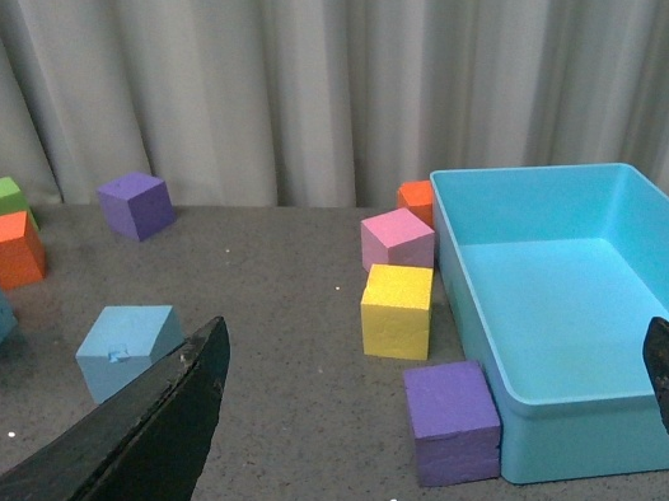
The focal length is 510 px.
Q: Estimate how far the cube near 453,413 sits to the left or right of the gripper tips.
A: Right by 3.8cm
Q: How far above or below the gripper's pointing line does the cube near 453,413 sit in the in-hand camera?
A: Down by 21.9cm
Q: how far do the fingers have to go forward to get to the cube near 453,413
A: 15.5cm
